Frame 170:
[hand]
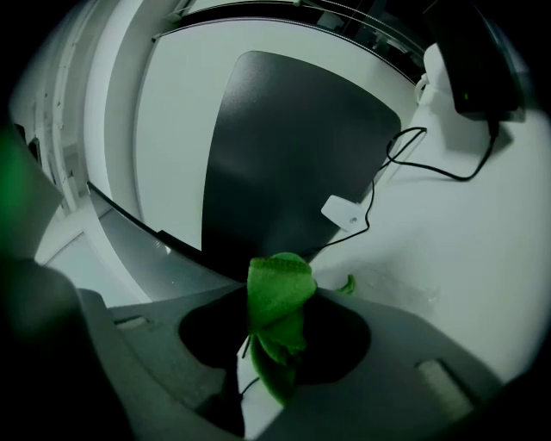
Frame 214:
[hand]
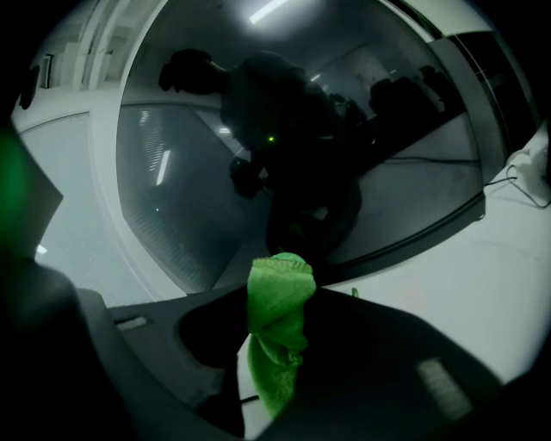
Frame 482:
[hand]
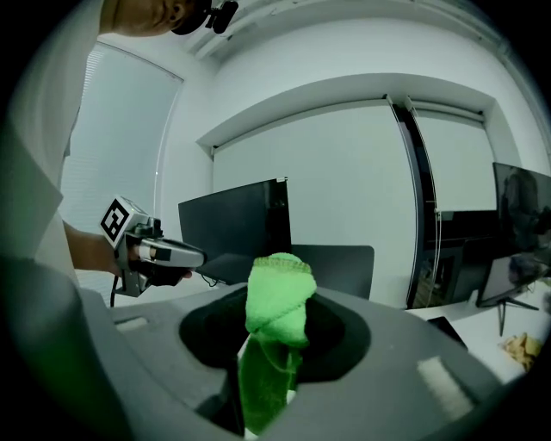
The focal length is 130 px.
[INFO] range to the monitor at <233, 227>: 43 centimetres
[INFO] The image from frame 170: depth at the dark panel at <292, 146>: 16 centimetres
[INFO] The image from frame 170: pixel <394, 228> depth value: 11 centimetres
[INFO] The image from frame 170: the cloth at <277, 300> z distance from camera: 8 centimetres
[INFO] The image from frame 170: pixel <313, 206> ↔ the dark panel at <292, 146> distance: 9 centimetres
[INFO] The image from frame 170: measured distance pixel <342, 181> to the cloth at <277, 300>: 17 centimetres
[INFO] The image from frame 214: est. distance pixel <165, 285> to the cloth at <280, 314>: 62 centimetres
